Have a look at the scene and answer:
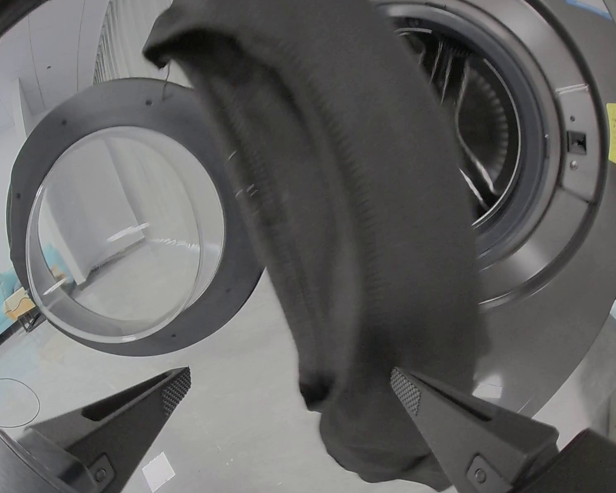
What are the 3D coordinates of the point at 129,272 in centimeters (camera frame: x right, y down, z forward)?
(-27.2, 3.7, 26.3)

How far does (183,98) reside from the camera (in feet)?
0.780

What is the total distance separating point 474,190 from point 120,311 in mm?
723

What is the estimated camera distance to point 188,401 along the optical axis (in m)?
0.444

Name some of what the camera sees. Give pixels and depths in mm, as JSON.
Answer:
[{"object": "open door", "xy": [127, 225], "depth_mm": 246}]

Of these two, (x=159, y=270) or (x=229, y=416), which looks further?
(x=229, y=416)

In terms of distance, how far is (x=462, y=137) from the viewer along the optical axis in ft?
1.228

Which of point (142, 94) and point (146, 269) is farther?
point (146, 269)

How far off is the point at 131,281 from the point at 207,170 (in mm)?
209

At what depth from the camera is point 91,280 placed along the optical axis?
230 mm

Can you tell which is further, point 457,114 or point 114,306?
point 457,114

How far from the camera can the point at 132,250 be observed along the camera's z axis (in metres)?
0.258

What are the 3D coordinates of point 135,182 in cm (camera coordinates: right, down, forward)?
(-23.0, -9.2, 23.2)

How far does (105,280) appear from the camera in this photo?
0.243 metres

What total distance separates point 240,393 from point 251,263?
37.1 cm

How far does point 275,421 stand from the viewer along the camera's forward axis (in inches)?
14.96

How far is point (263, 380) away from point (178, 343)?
0.904ft

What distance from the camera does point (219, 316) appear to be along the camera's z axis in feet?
1.122
